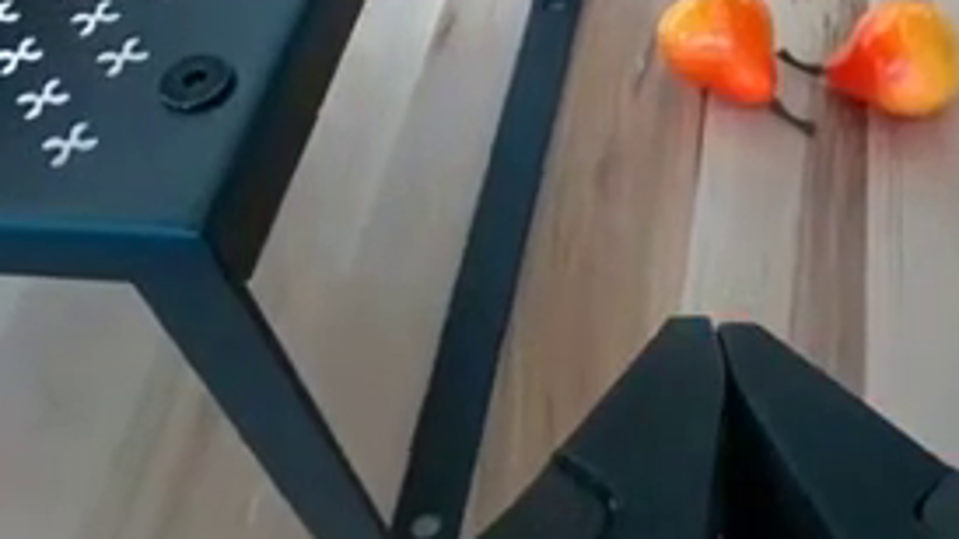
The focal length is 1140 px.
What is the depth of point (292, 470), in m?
0.164
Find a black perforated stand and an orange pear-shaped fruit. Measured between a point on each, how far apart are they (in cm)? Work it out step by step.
Black perforated stand: pixel (85, 152), depth ≈ 13.6 cm
Orange pear-shaped fruit: pixel (894, 68), depth ≈ 29.3 cm
Offset across the image ≈ 13.9 cm
Depth offset = 29.3 - 13.6 = 15.7 cm
Total distance = √(offset across the image² + depth offset²) = √(13.9² + 15.7²) = 21.0 cm
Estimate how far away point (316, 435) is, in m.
0.156
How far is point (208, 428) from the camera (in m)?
0.267
